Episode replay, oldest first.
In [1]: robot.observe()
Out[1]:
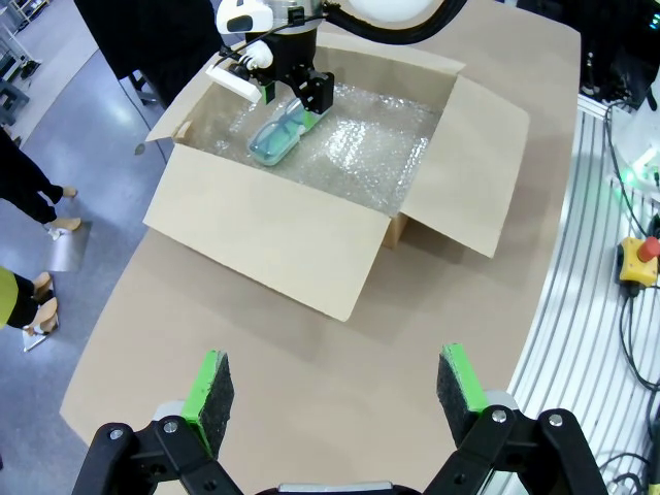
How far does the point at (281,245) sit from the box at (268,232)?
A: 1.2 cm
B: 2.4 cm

B

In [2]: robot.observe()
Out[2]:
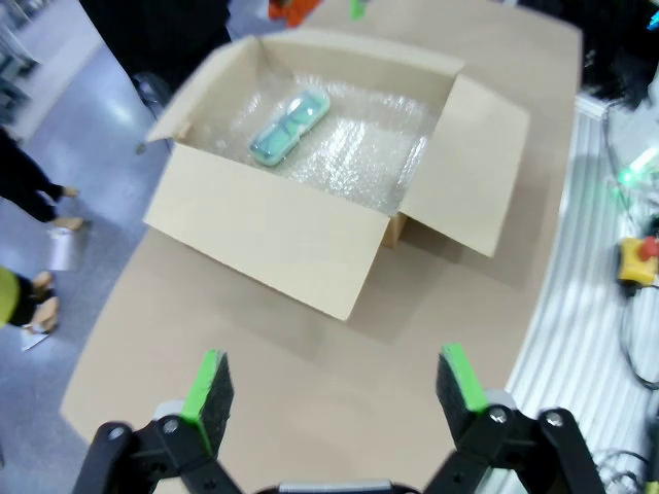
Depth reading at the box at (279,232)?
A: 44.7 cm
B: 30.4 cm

A

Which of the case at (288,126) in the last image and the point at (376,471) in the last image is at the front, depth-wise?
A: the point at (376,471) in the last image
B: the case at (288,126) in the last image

A

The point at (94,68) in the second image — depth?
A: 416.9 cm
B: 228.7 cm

B

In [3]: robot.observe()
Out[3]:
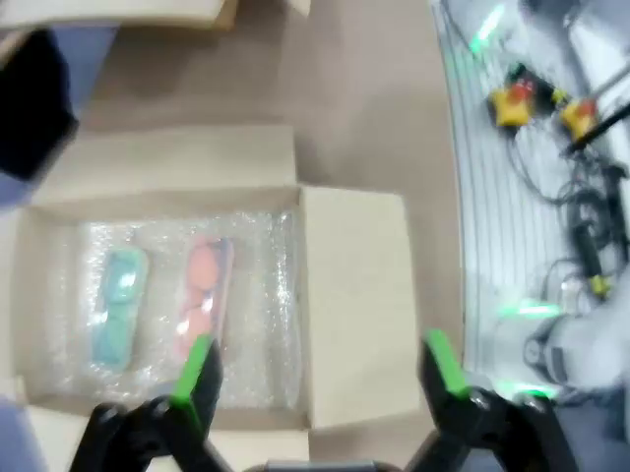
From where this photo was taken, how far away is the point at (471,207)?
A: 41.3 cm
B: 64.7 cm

B

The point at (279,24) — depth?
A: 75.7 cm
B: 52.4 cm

B

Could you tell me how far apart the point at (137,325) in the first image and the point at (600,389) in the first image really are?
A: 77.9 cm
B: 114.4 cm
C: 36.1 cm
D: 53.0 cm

A

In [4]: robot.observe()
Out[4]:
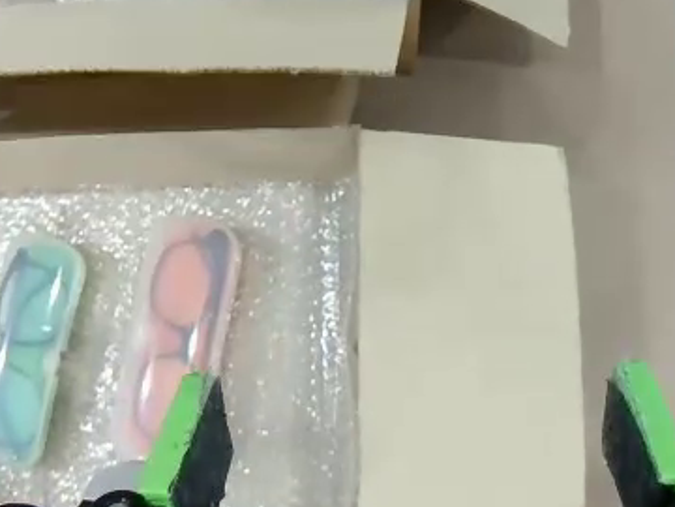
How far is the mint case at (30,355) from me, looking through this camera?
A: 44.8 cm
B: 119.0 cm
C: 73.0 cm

A

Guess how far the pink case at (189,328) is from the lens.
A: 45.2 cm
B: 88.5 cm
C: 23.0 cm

A

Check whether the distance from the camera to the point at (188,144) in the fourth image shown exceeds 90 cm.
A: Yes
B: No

B

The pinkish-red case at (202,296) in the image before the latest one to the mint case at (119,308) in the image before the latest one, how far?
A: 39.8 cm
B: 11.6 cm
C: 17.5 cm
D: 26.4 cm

B

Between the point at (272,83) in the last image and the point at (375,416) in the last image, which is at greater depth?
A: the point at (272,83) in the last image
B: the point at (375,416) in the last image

A

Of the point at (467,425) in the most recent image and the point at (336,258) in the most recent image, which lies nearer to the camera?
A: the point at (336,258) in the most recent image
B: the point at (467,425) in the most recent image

B

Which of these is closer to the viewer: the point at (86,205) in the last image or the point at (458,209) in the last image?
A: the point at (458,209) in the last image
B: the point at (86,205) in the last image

A

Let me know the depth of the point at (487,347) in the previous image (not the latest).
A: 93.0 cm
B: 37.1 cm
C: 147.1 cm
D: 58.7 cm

D

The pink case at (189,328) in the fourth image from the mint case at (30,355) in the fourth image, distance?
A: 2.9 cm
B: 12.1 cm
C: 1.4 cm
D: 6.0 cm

B

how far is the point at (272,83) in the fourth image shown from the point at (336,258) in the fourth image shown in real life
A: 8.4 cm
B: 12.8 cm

B

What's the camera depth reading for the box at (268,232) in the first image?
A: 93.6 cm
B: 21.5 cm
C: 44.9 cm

C

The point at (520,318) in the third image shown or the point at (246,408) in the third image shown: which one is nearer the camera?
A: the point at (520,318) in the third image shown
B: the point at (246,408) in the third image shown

B

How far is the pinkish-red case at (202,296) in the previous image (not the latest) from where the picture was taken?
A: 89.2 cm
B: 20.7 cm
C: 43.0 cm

C

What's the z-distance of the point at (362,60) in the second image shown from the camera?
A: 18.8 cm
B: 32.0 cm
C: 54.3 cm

C

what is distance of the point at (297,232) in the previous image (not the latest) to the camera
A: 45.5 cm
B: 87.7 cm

A

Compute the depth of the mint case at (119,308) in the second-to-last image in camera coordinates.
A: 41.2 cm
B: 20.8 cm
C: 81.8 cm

A

